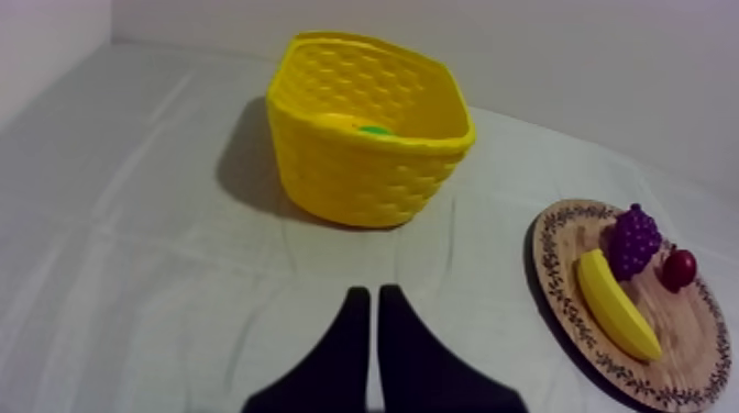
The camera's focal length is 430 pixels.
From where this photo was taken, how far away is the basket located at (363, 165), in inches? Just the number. 13.5
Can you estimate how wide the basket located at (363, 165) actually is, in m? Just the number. 0.173
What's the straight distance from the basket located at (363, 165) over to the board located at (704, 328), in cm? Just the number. 47.9
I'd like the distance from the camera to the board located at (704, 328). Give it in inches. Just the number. 15.9
